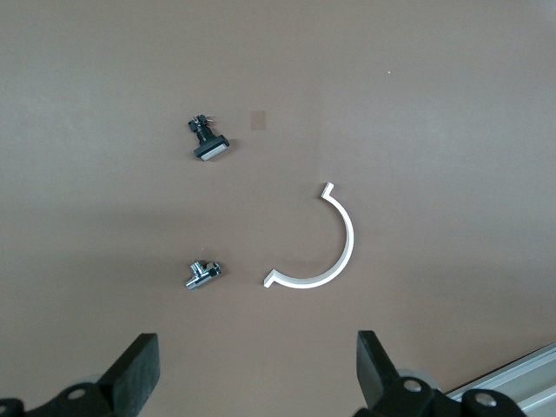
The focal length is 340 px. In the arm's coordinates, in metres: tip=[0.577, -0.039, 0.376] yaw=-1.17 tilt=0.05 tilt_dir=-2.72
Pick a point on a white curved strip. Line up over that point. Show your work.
White curved strip: at (274, 277)
Where the gripper would land: (274, 218)
Offset right in the picture ≈ 0.000 m
Offset up in the picture ≈ -0.093 m
Picture right, in the arm's axes = (cos(yaw), sin(yaw)) = (cos(-1.17), sin(-1.17)) = (0.390, -0.921)
Picture up, in the arm's axes = (-sin(yaw), cos(yaw)) = (0.921, 0.390)
Move = offset right × picture right + offset up × picture up = 0.000 × (0.390, -0.921) + (-0.093) × (0.921, 0.390) = (-0.086, -0.036) m
Target = tip + move = (0.577, -0.039) + (-0.086, -0.036) = (0.491, -0.075) m
Length of the move = √((-0.086)² + (-0.036)²) = 0.093 m
Already lined up (within 0.02 m)? 0.093 ≥ 0.02, so no
